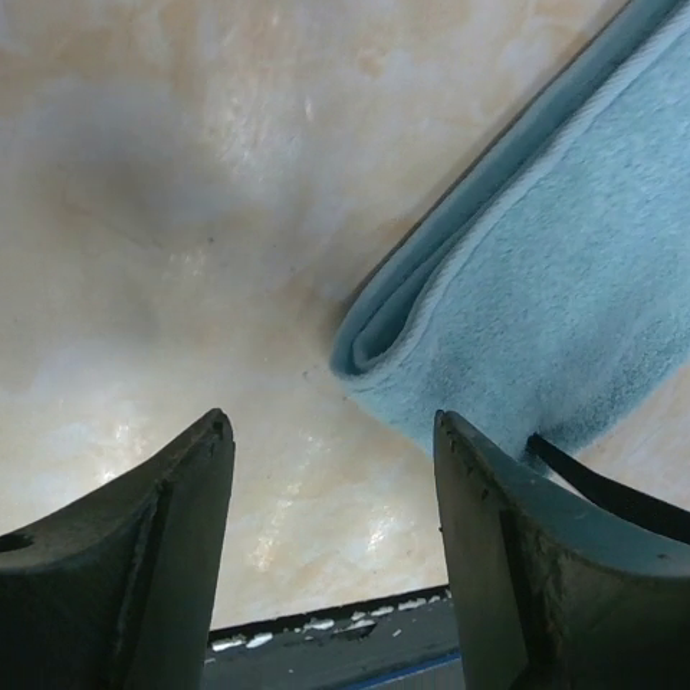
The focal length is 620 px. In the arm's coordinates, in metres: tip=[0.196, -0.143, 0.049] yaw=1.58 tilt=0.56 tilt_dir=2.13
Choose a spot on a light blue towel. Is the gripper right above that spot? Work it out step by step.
Light blue towel: pixel (637, 207)
Going straight down, the gripper lands at: (266, 342)
Gap right in the picture ≈ 0.131 m
Gap up in the picture ≈ 0.022 m
Picture right, in the arm's axes = (cos(yaw), sin(yaw)) = (cos(1.58), sin(1.58)) = (-0.009, 1.000)
Picture up, in the arm's axes = (-sin(yaw), cos(yaw)) = (-1.000, -0.009)
Move = gap right × picture right + gap up × picture up = 0.131 × (-0.009, 1.000) + 0.022 × (-1.000, -0.009) = (-0.023, 0.131) m
Goal = tip + move = (0.196, -0.143) + (-0.023, 0.131) = (0.173, -0.012) m
Distance to move = √((-0.023)² + 0.131²) = 0.133 m
Lined up (within 0.02 m)? 0.133 ≥ 0.02, so no
